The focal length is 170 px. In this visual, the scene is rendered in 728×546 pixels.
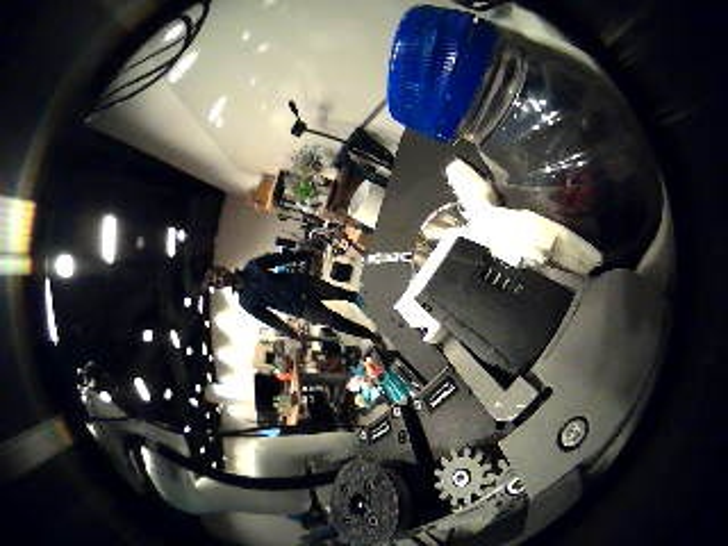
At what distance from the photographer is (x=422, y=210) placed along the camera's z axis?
1.585 feet

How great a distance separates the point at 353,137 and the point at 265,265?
122.3 centimetres

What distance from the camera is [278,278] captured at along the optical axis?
1392 millimetres

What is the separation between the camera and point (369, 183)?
110.0cm

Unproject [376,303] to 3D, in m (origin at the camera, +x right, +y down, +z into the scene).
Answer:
(0.046, 0.120, 0.602)

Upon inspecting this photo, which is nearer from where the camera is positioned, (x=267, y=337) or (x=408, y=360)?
(x=408, y=360)

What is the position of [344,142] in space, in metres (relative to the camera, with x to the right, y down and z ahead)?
(-0.106, -0.730, 0.865)

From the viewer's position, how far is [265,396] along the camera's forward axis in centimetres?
175.3

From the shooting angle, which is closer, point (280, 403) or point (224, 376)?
point (280, 403)

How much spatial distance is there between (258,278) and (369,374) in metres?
1.250

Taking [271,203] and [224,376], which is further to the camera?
[224,376]

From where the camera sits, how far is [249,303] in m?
1.275

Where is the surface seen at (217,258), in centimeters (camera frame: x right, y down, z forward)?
(-503.6, -38.6, 494.3)

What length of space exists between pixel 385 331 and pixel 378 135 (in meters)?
1.047

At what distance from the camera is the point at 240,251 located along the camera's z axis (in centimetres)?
521.3

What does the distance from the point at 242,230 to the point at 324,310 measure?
5.495m

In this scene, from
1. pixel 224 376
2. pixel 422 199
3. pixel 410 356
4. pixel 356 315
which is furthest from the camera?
pixel 224 376

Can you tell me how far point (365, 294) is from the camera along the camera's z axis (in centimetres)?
69.0

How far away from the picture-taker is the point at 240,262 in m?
5.254

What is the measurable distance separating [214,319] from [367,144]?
704.4 centimetres

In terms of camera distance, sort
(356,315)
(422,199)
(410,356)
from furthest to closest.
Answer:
(356,315)
(422,199)
(410,356)

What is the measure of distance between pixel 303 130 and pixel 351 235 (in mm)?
1324

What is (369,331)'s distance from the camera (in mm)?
1703
